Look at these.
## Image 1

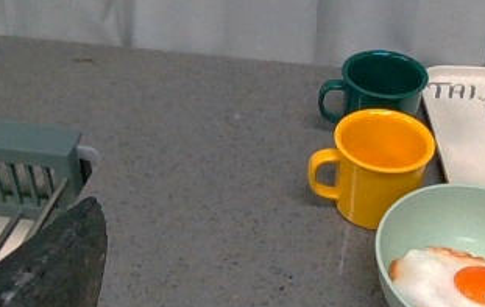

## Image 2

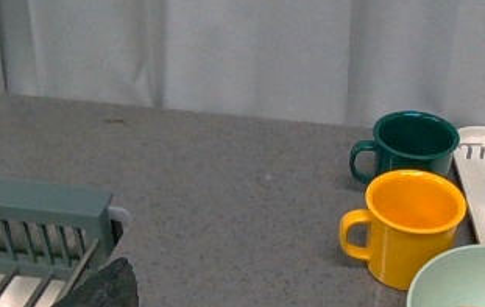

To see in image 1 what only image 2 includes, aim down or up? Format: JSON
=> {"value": "up"}
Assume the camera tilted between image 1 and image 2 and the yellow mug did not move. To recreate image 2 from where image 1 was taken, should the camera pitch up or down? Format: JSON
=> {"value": "up"}
